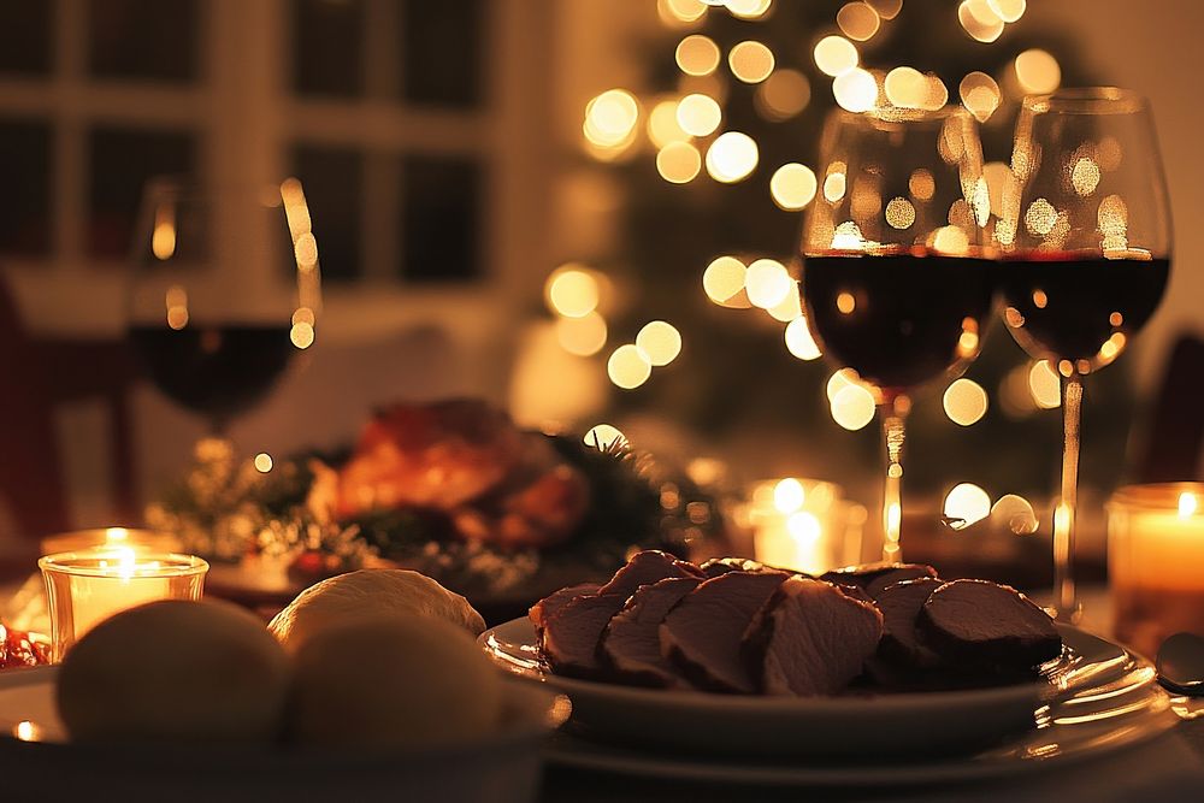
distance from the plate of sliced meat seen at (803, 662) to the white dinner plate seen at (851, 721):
0.04 m.
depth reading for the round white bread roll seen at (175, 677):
0.76 m.
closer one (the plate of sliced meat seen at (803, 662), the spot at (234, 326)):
The plate of sliced meat seen at (803, 662).
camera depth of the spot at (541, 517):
1.27 m.
